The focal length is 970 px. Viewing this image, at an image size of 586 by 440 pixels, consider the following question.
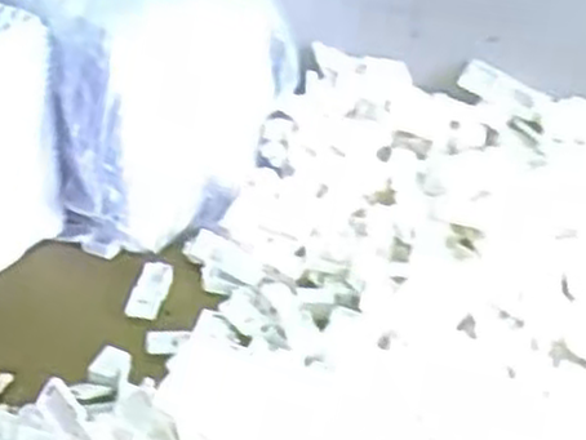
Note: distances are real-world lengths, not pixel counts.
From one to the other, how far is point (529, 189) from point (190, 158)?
9.00 inches

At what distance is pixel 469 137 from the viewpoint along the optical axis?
26.87 inches

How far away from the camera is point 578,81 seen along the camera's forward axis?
2.229ft

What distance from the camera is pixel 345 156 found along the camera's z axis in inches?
27.14

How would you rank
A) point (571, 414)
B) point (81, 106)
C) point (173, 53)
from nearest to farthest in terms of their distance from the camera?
point (571, 414) < point (81, 106) < point (173, 53)

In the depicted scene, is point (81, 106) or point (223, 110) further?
point (223, 110)

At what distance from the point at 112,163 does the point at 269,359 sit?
184mm

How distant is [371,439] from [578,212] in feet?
0.761

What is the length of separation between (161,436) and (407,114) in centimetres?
32.7

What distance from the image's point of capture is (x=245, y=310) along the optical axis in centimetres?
60.2

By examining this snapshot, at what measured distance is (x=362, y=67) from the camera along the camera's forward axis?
2.305 feet

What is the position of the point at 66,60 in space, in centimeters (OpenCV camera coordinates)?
(-14.0, -9.8, 60.3)

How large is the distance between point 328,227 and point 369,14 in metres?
0.164

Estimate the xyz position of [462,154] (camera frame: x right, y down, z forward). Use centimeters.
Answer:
(11.3, -4.3, 67.3)

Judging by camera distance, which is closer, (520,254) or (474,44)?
(520,254)

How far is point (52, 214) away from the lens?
2.227 feet

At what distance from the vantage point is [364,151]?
0.690 m

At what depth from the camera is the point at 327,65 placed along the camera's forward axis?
70.7 cm

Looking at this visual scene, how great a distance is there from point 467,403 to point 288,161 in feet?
0.788

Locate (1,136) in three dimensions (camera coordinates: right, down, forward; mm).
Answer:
(-185, -53, 614)

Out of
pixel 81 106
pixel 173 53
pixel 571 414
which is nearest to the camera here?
pixel 571 414

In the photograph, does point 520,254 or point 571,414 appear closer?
point 571,414

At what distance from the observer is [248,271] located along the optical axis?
0.644 meters
